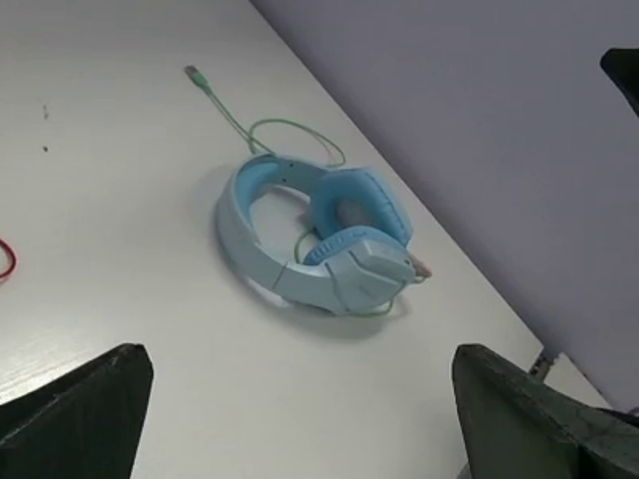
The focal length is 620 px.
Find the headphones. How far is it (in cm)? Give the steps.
Location: (361, 266)
Edges: (216, 221), (406, 249)
Apparent size = sqrt((406 - 216)^2 + (249 - 221)^2) = 192 px
True size ≈ 18.5 cm
Distance from the camera = focal length * true size / apparent size = 620 * 18.5 / 192 = 59.7 cm
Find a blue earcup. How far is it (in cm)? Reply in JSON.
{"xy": [344, 239], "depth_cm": 58.3}
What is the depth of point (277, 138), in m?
0.76
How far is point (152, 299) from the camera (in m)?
0.52
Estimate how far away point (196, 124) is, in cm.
68.3
